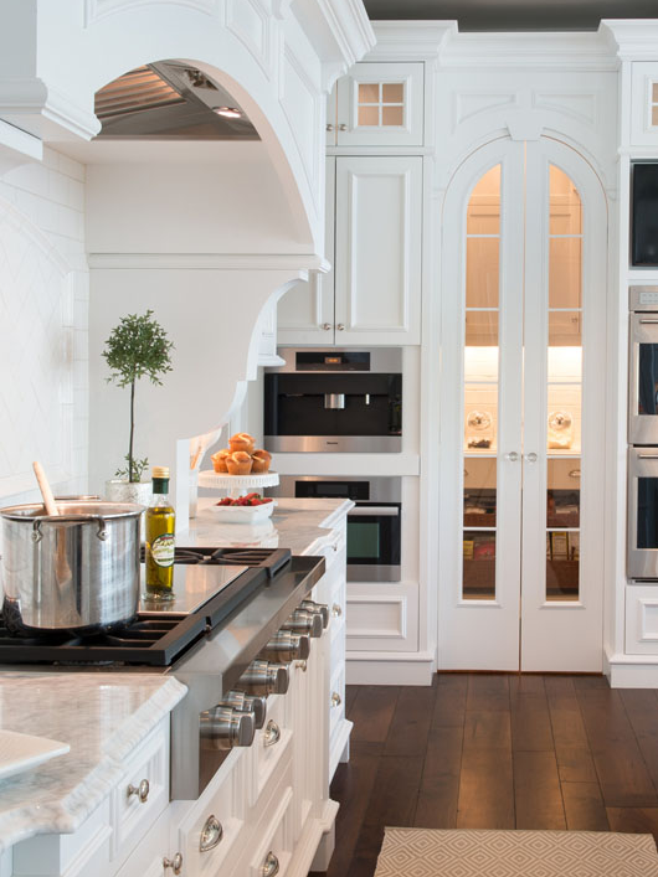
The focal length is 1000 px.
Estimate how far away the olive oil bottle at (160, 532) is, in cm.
188.6
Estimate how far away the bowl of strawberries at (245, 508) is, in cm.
295.7
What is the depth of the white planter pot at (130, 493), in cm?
248.4
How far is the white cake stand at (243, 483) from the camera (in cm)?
311.5
